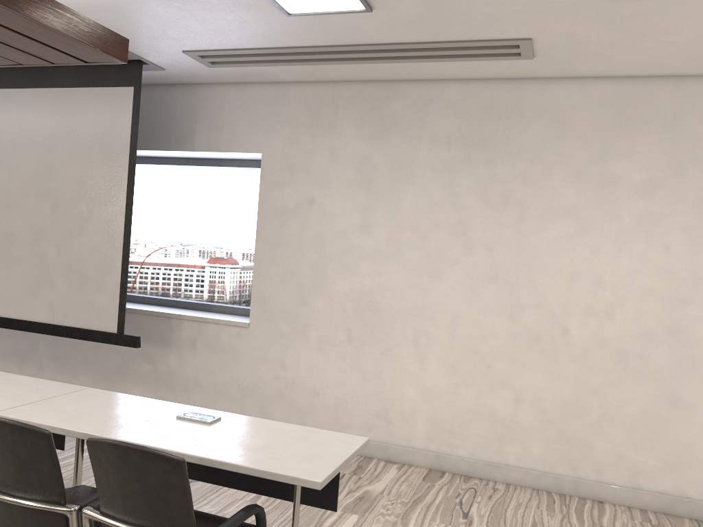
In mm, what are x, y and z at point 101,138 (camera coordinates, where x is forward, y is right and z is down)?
(4816, -1980, -993)

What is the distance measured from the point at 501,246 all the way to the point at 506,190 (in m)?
0.41

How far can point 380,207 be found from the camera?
4.74 metres

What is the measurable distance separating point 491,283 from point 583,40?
1.74 metres

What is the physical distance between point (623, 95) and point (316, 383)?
311 centimetres

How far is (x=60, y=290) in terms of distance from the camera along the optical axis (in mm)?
4943

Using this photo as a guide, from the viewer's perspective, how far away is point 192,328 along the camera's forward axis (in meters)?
5.28

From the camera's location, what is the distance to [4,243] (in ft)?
16.8

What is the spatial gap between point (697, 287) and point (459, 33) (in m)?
2.29

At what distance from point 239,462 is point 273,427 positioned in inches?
18.6

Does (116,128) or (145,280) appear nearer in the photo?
(116,128)

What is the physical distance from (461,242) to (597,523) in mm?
2064

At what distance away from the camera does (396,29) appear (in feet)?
11.9

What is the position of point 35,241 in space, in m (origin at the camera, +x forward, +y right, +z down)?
(5.03, -2.61, -0.19)

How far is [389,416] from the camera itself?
15.5 feet

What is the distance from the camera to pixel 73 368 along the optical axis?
5690 millimetres

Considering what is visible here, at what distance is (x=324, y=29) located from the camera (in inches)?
147

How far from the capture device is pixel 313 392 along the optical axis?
491 centimetres

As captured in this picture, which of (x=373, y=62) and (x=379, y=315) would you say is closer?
(x=373, y=62)

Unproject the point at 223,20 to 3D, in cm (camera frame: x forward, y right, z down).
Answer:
(371, -78, -148)

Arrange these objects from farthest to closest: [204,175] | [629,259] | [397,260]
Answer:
[204,175], [397,260], [629,259]

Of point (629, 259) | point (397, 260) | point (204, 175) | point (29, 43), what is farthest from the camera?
point (204, 175)

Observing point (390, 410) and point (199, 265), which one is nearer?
point (390, 410)
